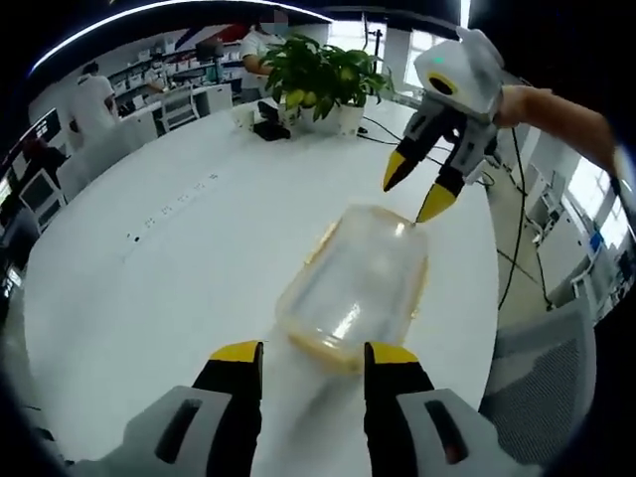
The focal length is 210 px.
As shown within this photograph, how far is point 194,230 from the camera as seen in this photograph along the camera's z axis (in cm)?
30.1

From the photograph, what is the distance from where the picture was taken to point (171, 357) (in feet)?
0.572

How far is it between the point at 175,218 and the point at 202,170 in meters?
0.168

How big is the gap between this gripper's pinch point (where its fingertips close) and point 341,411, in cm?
12.5

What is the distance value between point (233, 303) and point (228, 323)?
26 mm

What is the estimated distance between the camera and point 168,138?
60.3cm

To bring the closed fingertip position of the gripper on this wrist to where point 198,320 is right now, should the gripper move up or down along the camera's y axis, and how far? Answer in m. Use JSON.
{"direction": "down", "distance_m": 0.038}

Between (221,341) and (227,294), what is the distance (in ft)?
0.196

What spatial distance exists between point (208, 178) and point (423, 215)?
419 mm

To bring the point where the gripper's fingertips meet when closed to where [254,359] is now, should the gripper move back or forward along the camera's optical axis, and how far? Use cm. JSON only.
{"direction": "back", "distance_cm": 3.7}

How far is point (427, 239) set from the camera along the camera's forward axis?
0.327 m

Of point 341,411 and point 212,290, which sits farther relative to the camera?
point 212,290

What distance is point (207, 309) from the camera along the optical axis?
22.1 cm

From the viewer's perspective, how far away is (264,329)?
215 mm

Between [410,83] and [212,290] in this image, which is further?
[410,83]

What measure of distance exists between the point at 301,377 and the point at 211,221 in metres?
0.270

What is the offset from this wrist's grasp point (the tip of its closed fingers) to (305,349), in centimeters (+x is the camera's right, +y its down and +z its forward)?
(-0.7, 5.9, 7.9)

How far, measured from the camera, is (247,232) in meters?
0.306

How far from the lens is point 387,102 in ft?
4.119

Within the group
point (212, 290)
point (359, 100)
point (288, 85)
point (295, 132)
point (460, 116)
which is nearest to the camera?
point (460, 116)

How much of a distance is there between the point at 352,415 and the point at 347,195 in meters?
0.349

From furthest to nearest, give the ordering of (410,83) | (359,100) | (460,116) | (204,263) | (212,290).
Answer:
(410,83) → (359,100) → (204,263) → (212,290) → (460,116)

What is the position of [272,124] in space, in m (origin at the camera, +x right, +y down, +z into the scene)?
(-0.138, -0.397, 0.600)

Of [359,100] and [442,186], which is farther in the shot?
[359,100]

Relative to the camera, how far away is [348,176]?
429 mm

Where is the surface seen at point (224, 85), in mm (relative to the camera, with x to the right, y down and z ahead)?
(-1376, -2419, 2278)

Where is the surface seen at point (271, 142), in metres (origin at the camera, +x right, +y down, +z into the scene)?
(-0.121, -0.288, 0.530)
